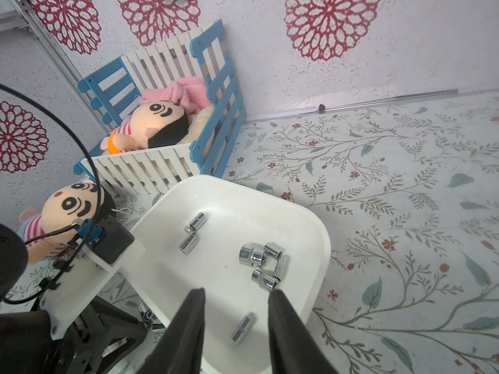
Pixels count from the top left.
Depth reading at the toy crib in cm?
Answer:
35.2
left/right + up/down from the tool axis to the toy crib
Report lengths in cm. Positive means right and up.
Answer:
[-7.4, +11.3]
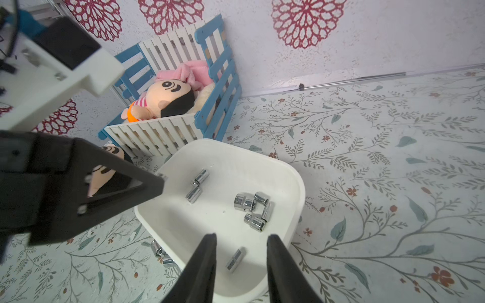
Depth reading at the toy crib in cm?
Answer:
41.3
